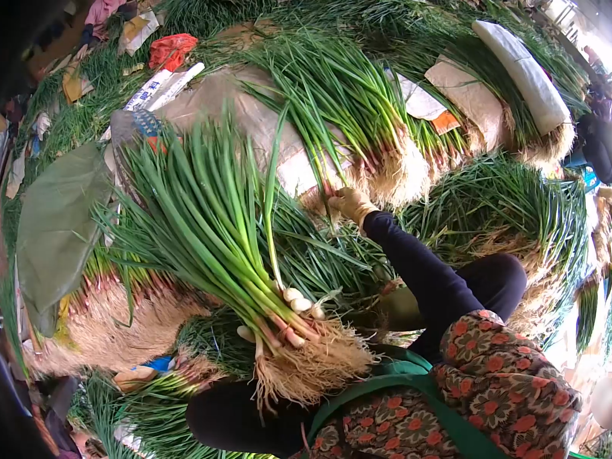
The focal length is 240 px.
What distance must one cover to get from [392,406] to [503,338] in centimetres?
15.6

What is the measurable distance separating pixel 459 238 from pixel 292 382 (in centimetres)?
67.0

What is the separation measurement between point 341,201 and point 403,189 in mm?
218

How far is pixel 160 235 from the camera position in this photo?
0.412 meters

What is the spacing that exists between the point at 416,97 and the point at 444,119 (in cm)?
13.1

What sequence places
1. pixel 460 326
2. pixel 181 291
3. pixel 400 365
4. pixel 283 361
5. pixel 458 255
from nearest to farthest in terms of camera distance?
pixel 460 326, pixel 283 361, pixel 400 365, pixel 181 291, pixel 458 255

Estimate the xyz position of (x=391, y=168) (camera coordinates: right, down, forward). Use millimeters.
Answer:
(199, -146, 518)

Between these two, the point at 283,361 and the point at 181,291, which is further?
the point at 181,291

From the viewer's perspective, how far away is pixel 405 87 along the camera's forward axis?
2.282 ft

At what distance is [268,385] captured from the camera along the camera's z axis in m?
0.241

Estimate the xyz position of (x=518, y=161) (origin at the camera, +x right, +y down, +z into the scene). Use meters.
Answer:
(0.873, -0.292, 0.650)

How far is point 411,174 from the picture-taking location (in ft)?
1.979

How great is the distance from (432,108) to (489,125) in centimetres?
25.0

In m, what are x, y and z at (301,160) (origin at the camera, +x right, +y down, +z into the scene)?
(-0.014, -0.165, 0.548)

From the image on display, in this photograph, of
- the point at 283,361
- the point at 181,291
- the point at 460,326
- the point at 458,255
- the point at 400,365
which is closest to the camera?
the point at 460,326

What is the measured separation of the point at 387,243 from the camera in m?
0.403

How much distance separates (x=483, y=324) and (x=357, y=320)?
391 millimetres

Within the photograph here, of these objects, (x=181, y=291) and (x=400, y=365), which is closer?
(x=400, y=365)

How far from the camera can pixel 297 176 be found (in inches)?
21.35

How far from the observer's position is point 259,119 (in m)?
0.563

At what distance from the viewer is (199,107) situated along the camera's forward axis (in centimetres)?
61.7

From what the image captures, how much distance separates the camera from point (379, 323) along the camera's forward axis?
0.549m
